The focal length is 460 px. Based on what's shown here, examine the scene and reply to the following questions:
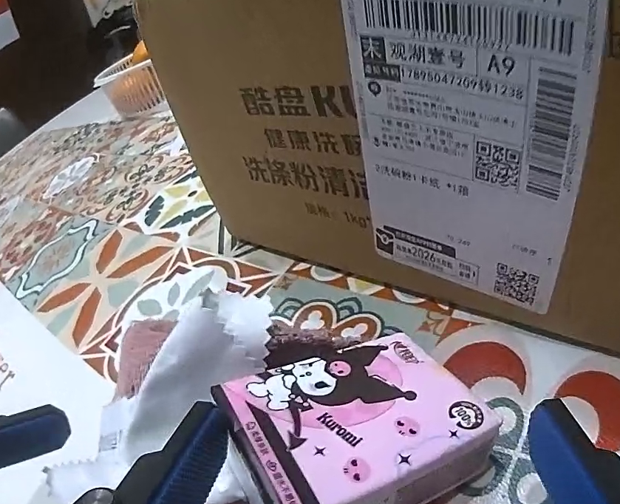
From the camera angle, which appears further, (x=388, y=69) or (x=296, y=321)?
(x=296, y=321)

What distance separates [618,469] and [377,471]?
0.185 feet

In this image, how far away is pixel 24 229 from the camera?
428 mm

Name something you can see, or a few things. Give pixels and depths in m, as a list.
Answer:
- open cardboard box (444, 105): 0.120 m
- pink cartoon tissue pack (363, 437): 0.109 m

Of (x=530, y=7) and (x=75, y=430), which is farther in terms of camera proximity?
(x=75, y=430)

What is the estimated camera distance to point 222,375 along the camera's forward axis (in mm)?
133

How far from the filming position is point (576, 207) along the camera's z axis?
113 mm

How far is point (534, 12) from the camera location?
86mm

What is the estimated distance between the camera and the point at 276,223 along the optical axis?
22.2 centimetres

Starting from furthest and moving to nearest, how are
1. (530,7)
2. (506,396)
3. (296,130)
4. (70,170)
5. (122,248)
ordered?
(70,170)
(122,248)
(296,130)
(506,396)
(530,7)

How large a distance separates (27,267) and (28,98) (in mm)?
2123

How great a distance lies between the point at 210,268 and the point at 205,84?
4.30 inches

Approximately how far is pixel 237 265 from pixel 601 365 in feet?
0.614

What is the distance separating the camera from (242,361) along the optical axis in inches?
5.27

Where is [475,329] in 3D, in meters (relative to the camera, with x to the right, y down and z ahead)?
(0.065, 0.031, 0.170)

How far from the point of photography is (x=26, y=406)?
0.708ft

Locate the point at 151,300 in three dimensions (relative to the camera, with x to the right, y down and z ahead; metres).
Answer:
(-0.092, 0.027, 0.252)

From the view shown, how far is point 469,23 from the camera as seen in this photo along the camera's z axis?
0.325 ft
